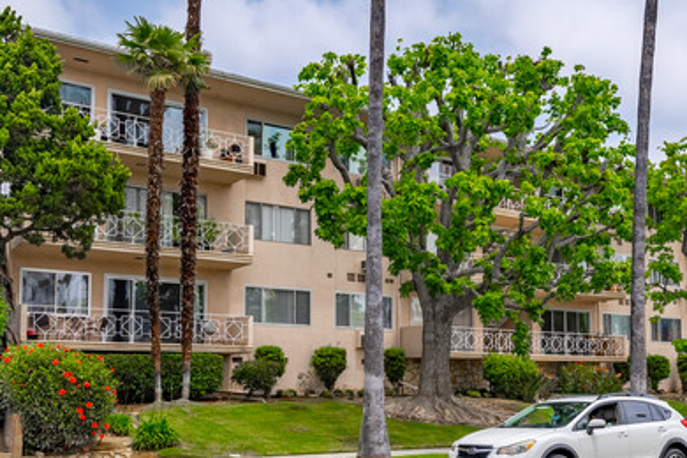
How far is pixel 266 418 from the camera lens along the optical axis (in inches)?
1008

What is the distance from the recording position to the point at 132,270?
2997 cm

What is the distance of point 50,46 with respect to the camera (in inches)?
989

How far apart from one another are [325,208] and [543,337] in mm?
17470

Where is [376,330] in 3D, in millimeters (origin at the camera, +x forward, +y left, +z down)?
(19772, -623, 1934)

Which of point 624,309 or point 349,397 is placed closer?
point 349,397

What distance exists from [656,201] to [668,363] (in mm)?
11841

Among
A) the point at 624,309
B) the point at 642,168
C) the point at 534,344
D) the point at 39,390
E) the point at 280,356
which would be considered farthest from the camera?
the point at 624,309

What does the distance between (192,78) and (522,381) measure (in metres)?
17.5

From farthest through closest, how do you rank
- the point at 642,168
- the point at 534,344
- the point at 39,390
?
the point at 534,344 > the point at 642,168 > the point at 39,390

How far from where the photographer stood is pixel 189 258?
26360 mm

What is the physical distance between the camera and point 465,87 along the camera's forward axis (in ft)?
85.4

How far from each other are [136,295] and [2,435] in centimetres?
979

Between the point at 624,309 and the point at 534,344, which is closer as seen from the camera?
the point at 534,344

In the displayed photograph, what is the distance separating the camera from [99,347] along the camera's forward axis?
2771 centimetres

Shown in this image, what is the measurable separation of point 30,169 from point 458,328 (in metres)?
17.6

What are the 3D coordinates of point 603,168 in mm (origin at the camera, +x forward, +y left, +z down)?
(27624, -6991, -1638)

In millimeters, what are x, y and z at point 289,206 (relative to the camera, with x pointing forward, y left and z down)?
(33840, 1770, -730)

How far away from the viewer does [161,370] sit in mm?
27503

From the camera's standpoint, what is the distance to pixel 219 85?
3112cm

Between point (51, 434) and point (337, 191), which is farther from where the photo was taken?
point (337, 191)

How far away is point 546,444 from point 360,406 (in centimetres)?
1413

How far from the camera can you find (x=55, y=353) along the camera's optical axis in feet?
62.8
